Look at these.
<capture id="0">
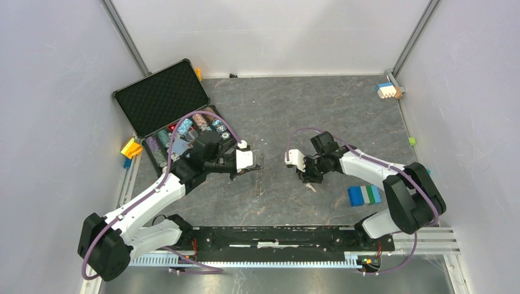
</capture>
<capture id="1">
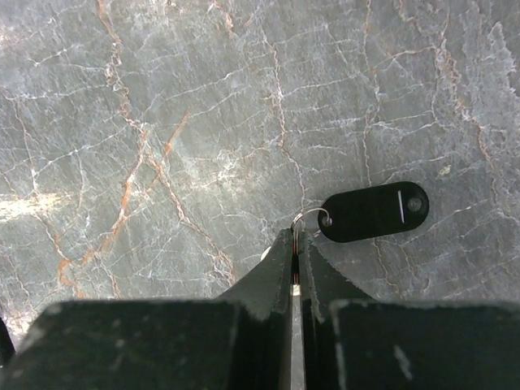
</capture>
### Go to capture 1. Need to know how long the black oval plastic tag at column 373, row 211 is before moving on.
0.049 m

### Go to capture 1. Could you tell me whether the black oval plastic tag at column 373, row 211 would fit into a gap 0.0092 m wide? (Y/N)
N

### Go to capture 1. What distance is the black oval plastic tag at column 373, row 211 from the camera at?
0.154 m

